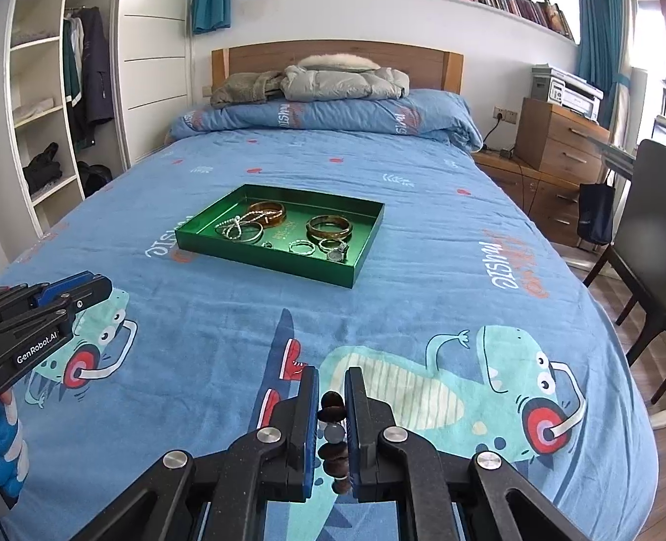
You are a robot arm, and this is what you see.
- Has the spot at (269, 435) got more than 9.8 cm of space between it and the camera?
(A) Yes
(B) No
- (B) No
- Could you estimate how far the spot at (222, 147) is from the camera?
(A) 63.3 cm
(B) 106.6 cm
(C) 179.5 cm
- (B) 106.6 cm
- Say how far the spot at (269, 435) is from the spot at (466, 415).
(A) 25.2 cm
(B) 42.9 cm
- (A) 25.2 cm
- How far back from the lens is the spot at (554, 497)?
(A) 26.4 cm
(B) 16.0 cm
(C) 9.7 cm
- (B) 16.0 cm
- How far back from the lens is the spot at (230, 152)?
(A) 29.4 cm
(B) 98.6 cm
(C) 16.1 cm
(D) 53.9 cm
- (B) 98.6 cm
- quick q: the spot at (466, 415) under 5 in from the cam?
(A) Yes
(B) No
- (B) No
